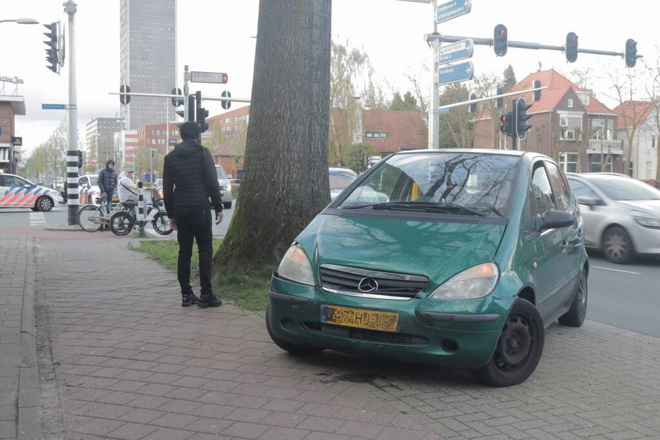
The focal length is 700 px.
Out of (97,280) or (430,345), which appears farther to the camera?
(97,280)

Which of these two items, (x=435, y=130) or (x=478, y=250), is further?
(x=435, y=130)

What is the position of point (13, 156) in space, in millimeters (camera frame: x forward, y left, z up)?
(68125, 30615, 6123)

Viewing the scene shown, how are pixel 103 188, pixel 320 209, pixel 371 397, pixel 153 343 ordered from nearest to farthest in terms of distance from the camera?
1. pixel 371 397
2. pixel 153 343
3. pixel 320 209
4. pixel 103 188

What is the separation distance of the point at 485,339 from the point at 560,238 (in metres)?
1.85

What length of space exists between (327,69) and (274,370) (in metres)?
4.43

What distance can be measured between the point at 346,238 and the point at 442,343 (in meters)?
1.01

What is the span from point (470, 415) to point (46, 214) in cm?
2632

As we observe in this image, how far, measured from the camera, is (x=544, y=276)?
5.34 metres

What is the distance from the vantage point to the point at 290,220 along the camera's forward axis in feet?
26.4

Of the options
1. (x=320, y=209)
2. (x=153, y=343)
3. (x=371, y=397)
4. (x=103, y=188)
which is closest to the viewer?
(x=371, y=397)

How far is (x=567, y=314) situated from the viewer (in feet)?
22.2

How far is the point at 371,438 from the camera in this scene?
146 inches

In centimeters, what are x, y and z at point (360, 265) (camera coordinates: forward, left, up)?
(459, -20, -30)

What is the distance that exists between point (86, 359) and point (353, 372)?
6.55ft

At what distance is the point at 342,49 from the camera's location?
2056 inches

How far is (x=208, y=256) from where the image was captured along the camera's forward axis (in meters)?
7.11

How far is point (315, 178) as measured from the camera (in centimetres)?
823

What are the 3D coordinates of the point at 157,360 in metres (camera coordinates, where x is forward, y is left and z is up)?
(5.16, 1.27, -1.03)

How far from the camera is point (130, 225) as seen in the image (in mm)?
16562

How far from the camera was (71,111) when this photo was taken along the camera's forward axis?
19.5 meters

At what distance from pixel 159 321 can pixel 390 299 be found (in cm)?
284

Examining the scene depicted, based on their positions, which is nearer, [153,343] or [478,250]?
[478,250]
